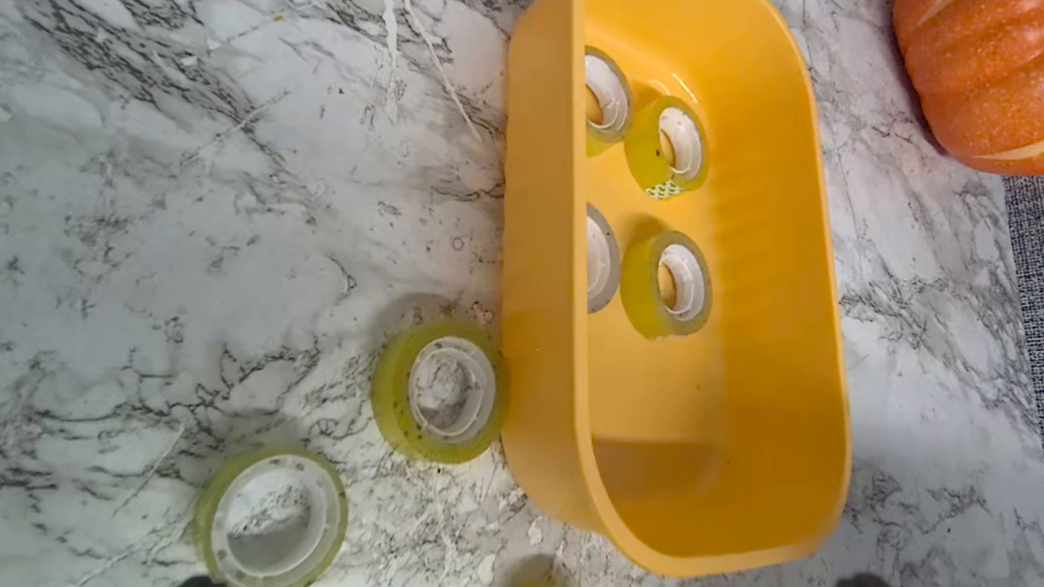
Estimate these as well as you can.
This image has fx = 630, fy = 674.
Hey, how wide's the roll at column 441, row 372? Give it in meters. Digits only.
0.048

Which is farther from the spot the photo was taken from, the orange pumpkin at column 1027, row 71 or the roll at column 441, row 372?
orange pumpkin

